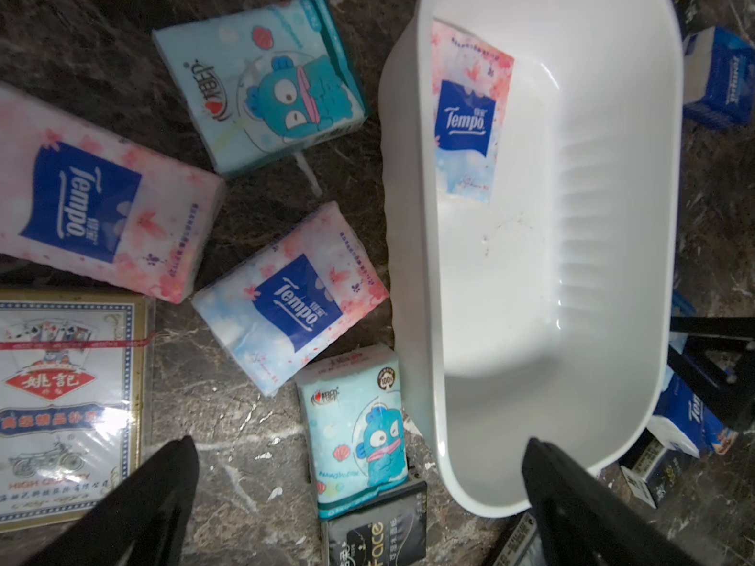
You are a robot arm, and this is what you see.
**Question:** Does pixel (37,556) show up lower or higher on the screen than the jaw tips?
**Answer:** Lower

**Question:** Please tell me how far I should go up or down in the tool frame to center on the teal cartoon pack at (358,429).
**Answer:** Down: 4.9 cm

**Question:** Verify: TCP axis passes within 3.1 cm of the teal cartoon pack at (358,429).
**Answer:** Nope

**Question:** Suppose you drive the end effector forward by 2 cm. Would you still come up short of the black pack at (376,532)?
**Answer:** Yep

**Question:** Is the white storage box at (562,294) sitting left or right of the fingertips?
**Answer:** Right

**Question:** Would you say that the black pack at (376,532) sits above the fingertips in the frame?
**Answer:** Nope

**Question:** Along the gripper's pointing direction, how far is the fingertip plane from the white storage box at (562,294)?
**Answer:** 14.2 cm

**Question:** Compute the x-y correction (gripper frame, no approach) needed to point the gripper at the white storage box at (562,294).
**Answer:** Right: 14.3 cm, then down: 3.1 cm

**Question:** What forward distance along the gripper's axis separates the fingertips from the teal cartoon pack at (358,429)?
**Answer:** 4.9 cm

